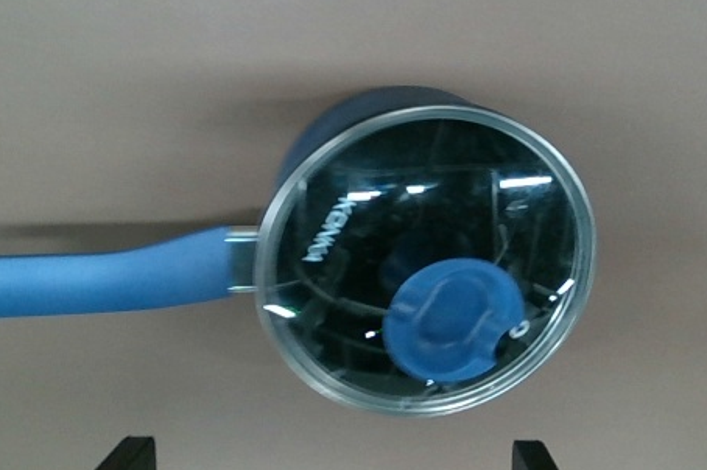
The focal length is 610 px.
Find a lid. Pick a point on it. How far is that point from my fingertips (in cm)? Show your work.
Where the fingertips would meet: pixel (336, 451), depth ≈ 16.4 cm
Lid: pixel (422, 189), depth ≈ 28.4 cm
Forward = object depth − fingertip depth = 28.4 − 16.4 = 12.0 cm
Right of the fingertips ≈ 3.3 cm
Down from the fingertips ≈ -7.8 cm
Total distance = √(forward² + right² + down²) = √(12.0² + 3.3² + (-7.8)²) = 14.7 cm
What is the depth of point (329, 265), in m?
0.289
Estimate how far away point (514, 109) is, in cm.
36.7
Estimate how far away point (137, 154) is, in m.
0.346
